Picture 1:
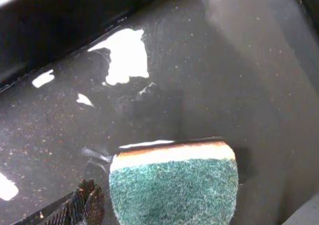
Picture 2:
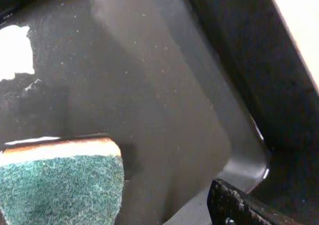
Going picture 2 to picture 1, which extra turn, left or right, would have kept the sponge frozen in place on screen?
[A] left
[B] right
B
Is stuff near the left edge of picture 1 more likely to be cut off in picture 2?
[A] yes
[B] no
A
